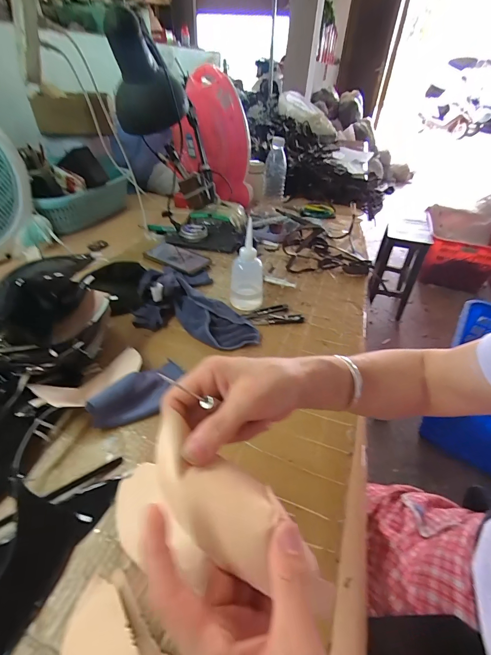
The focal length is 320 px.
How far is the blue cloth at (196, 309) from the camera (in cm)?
59.0
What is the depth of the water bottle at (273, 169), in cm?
94.2
